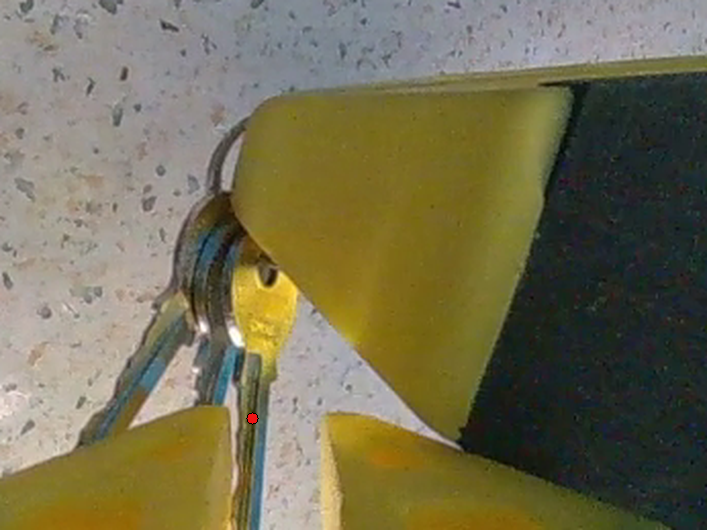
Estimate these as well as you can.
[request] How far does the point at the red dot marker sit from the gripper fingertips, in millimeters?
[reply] 9 millimeters
